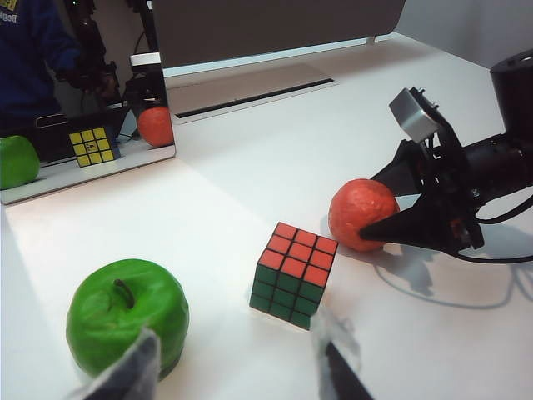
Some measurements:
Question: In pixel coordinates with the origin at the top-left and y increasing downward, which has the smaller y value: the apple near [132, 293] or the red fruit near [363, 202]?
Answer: the red fruit

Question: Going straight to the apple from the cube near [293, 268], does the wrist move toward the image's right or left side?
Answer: left

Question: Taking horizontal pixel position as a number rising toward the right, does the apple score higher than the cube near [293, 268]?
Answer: no

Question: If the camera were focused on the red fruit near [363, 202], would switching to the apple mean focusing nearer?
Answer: yes

